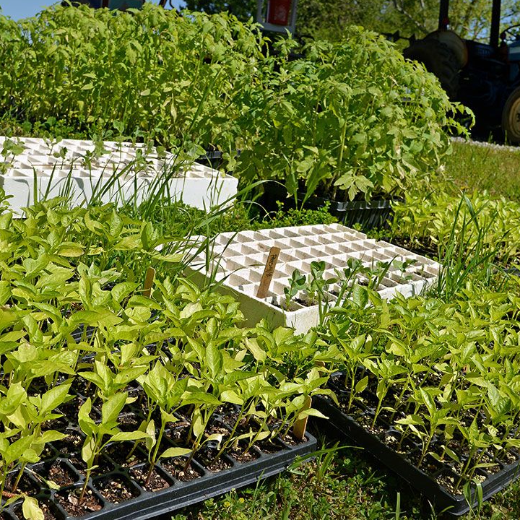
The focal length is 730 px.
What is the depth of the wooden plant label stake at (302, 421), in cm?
181.5
